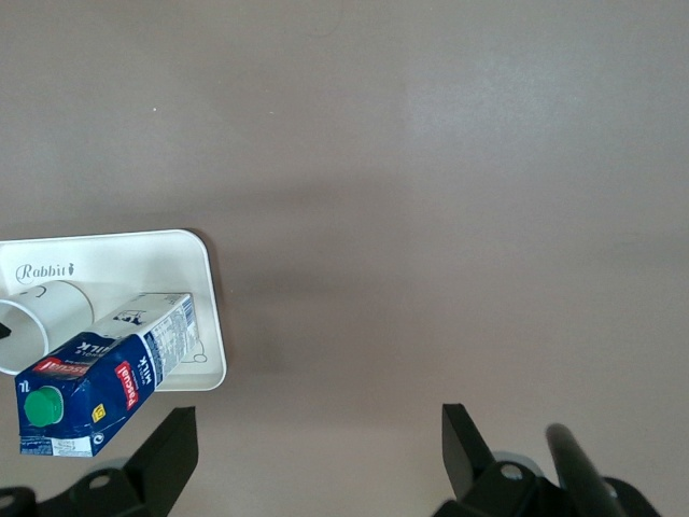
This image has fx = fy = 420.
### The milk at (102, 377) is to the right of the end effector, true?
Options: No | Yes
No

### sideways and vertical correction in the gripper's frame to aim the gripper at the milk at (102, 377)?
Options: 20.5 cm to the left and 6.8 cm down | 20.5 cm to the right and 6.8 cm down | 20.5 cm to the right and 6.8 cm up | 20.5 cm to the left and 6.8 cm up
20.5 cm to the left and 6.8 cm down

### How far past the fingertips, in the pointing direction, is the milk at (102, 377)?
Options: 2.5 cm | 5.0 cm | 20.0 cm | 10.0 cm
20.0 cm

